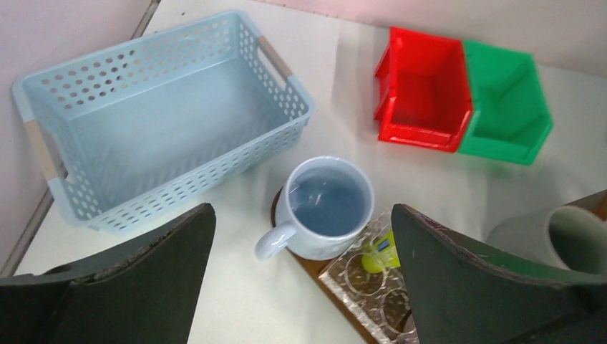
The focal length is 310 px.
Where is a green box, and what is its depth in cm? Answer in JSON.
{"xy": [511, 122], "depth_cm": 50.6}
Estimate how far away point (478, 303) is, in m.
0.075
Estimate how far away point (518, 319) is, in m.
0.061
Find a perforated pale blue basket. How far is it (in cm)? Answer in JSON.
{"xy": [165, 111], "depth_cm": 45.0}
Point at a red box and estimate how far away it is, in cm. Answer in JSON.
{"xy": [424, 107], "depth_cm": 51.8}
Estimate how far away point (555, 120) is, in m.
0.554
